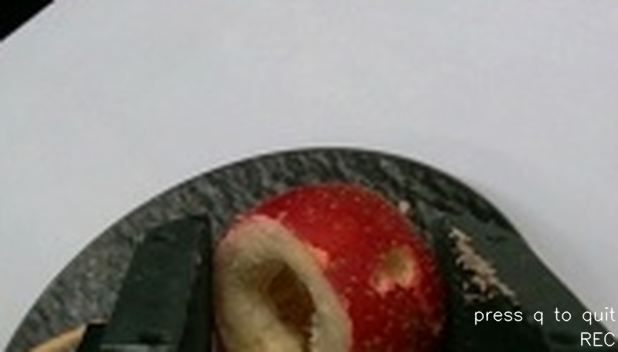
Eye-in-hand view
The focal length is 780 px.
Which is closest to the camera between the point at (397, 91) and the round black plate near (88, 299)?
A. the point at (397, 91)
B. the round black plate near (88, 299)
B
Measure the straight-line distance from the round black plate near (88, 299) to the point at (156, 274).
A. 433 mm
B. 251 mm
B
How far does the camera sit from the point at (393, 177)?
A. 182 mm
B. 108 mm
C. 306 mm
C
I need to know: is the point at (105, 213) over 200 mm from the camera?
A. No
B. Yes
B
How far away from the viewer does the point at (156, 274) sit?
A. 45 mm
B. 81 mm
B
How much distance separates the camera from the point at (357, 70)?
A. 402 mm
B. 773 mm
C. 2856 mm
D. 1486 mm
A
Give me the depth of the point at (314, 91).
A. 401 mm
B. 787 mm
A
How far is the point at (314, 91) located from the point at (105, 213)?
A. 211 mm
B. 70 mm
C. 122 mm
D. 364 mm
C
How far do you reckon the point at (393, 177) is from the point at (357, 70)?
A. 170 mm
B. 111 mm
B
